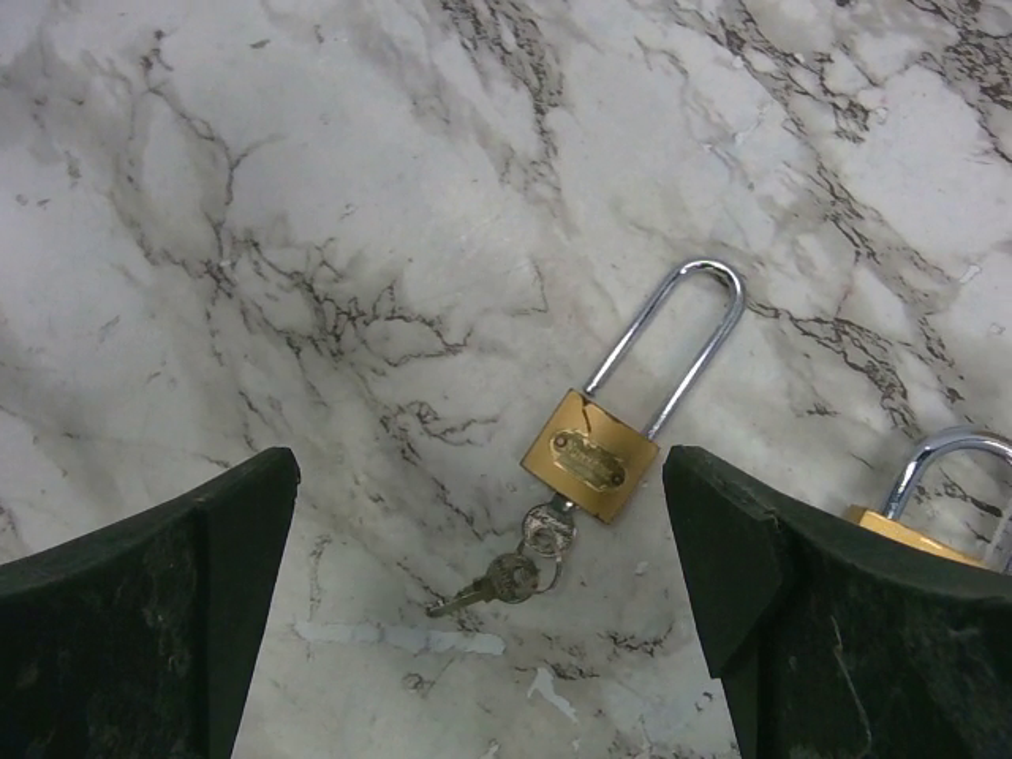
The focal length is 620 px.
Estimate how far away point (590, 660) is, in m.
0.177
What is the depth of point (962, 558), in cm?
15.3
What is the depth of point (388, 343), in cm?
18.9
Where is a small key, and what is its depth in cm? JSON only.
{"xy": [511, 577], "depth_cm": 17.9}
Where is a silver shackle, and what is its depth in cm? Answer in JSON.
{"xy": [957, 438], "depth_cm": 16.4}
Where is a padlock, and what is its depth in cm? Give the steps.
Location: (589, 454)
Edges: (563, 497), (719, 263)
Size in pixels = √((719 - 563)² + (497 - 263)²) = 281 px
Actual size ≈ 8.0 cm
Distance = focal length × actual size / size in pixels = 620 × 8.0 / 281 = 17.7 cm
